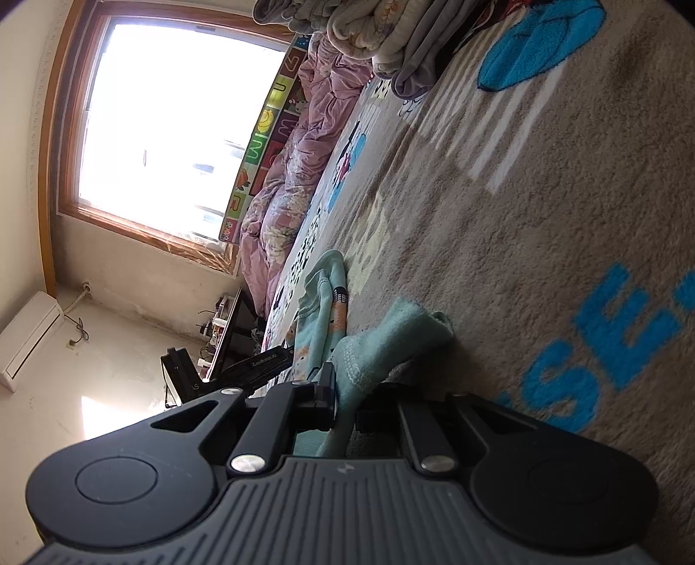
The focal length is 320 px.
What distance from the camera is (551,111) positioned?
0.102 m

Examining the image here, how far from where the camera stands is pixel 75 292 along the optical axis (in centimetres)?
206.2

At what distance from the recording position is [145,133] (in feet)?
5.067

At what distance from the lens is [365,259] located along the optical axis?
0.307 m

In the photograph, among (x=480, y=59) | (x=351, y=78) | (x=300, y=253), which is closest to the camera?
(x=480, y=59)

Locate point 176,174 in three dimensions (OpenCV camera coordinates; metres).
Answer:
(-1.025, -0.730, 1.713)

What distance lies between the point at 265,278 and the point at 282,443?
5.346 feet

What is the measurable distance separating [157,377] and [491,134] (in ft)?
7.893

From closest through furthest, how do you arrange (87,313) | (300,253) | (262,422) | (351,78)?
(262,422) → (300,253) → (351,78) → (87,313)

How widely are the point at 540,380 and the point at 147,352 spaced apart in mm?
2556

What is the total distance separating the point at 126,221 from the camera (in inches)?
72.50

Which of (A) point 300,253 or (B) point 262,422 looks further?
(A) point 300,253

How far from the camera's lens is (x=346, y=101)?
1.136 meters

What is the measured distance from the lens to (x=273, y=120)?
147.8cm

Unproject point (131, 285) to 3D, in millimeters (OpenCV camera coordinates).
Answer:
(-1598, -63, 2081)

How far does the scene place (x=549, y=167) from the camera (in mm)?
100

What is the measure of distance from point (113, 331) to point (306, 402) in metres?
2.663

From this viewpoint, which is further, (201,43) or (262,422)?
(201,43)

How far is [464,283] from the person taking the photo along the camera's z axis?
0.460ft

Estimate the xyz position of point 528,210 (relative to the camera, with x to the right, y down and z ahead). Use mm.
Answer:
(72, -32, 108)

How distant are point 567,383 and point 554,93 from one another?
0.122 metres

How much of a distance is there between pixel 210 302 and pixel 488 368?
7.523 feet

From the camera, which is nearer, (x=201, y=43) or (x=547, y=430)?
(x=547, y=430)
